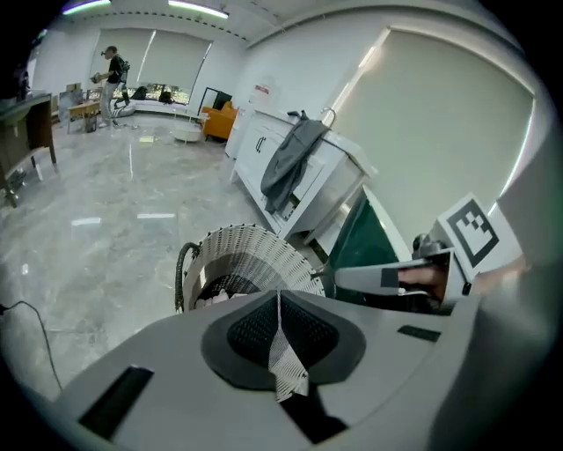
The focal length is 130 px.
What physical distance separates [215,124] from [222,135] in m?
0.226

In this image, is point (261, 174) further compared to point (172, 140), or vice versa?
point (172, 140)

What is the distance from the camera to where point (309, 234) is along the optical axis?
1163mm

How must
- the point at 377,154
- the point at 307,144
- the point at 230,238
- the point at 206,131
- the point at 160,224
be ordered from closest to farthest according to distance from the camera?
1. the point at 230,238
2. the point at 307,144
3. the point at 160,224
4. the point at 377,154
5. the point at 206,131

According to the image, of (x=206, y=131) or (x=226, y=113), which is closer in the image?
(x=206, y=131)

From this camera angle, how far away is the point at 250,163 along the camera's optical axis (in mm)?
1036

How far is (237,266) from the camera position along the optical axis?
0.548 meters

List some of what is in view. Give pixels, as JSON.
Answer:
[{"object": "dark loop handle", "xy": [182, 274]}]

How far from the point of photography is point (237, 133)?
162.9 cm

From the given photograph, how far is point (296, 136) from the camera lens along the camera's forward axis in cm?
58.7

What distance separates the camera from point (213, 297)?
489 mm

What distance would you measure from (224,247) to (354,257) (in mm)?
406

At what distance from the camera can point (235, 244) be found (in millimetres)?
452

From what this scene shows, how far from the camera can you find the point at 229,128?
1995 mm

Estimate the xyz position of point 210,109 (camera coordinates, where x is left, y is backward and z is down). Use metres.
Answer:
(1.713, -2.518, -2.960)

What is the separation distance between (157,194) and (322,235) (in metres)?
1.367

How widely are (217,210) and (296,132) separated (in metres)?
0.765

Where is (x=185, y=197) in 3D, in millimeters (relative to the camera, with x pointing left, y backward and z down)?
(718, -896, -218)
